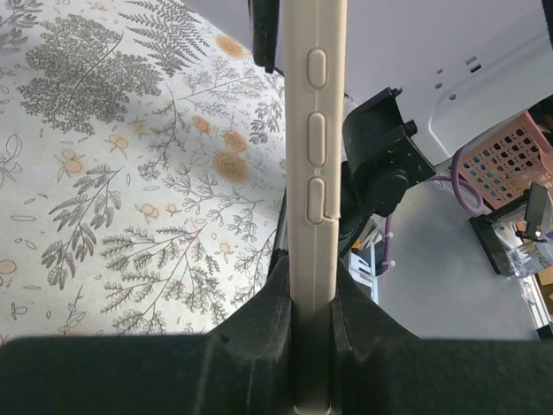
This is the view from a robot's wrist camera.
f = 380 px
Prompt: What is the fingertip distance to the phone at (318, 169), in millimetres? Digits only.
Response: 70

